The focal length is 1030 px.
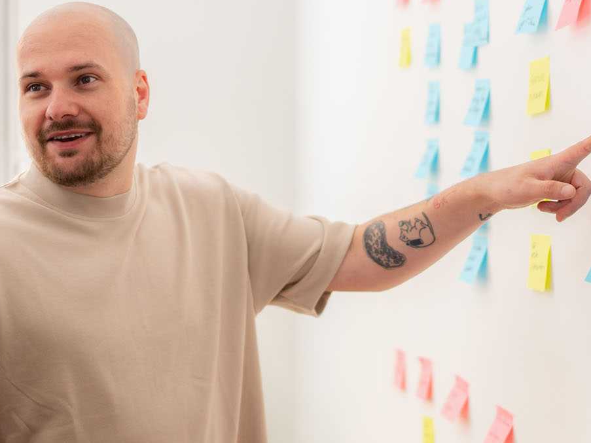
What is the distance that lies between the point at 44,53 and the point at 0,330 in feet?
1.68

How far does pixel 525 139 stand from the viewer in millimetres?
1587

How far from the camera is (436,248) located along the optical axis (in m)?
1.71

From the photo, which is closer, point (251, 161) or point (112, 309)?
point (112, 309)

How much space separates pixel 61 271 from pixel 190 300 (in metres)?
0.23

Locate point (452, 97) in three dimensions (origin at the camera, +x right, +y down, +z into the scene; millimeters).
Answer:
(277, -221, 1845)

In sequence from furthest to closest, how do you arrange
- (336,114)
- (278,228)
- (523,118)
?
1. (336,114)
2. (278,228)
3. (523,118)

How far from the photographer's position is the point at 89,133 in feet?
5.78

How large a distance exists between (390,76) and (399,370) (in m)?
0.61

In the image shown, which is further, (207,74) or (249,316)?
(207,74)

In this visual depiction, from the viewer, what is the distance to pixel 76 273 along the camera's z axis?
1.68 m

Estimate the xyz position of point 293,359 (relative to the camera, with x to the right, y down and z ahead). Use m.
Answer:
(-0.01, 0.39, 2.94)

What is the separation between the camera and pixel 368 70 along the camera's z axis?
2301 millimetres

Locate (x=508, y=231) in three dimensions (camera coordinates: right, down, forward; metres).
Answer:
(0.34, 0.02, 1.66)

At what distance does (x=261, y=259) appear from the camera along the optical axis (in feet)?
6.18

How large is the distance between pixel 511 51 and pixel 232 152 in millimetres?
1360

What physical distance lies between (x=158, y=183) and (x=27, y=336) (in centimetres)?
42

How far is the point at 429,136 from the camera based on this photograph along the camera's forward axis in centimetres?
195

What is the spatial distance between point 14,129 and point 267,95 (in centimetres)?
72

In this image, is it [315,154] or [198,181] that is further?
[315,154]

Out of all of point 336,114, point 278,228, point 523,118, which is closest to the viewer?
point 523,118

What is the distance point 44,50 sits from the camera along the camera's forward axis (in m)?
1.80

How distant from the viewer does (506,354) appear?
1670mm
